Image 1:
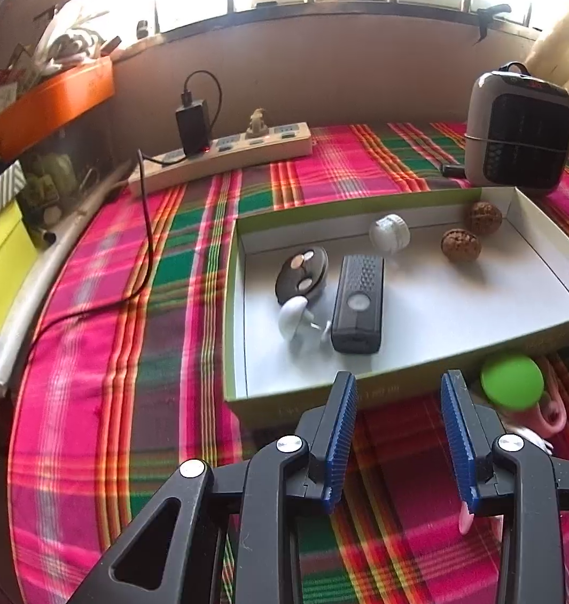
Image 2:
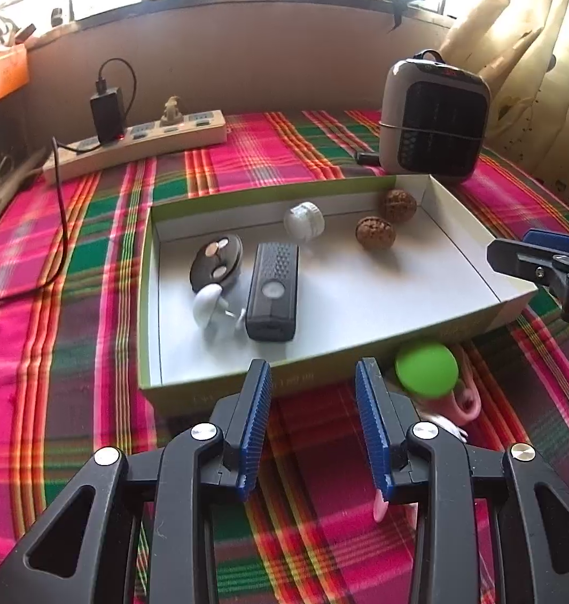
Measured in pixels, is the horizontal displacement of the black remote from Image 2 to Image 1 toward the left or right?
right
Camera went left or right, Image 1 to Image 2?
right
